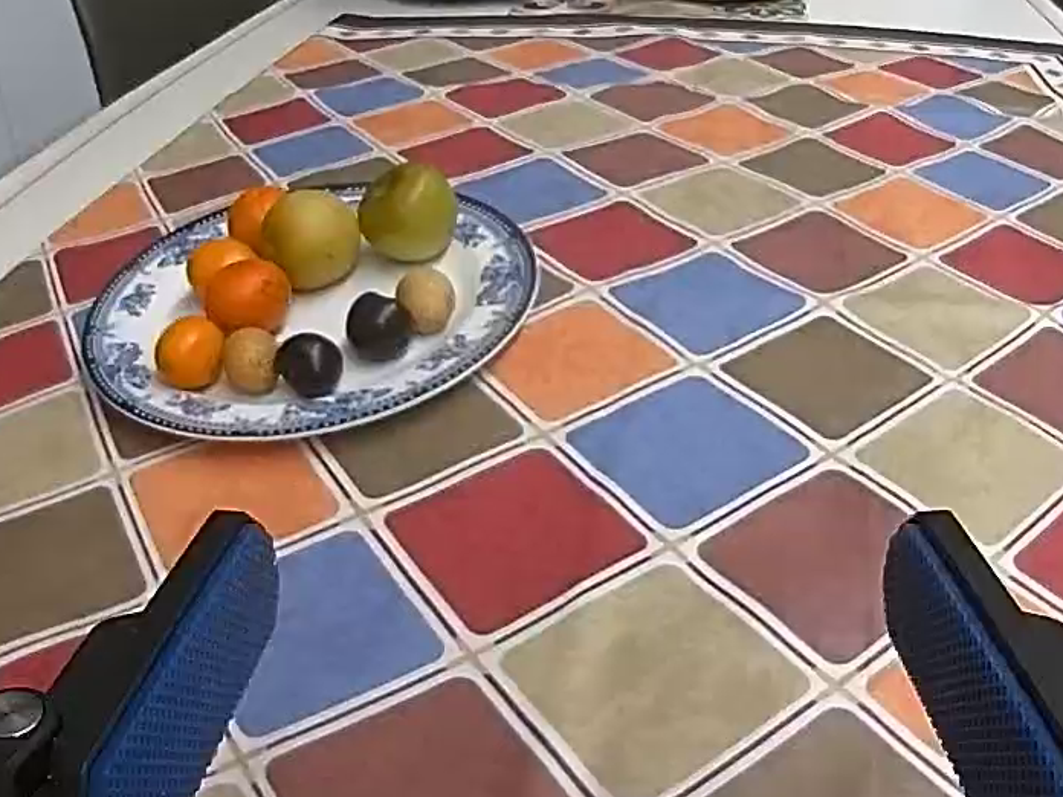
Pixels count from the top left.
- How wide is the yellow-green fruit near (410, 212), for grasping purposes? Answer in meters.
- 0.046 m
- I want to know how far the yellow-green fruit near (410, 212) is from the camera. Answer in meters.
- 0.441 m
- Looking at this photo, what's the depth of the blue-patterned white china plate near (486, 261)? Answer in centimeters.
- 45.1 cm
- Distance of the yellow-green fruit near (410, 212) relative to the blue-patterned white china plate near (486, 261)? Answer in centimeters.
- 4.3 cm
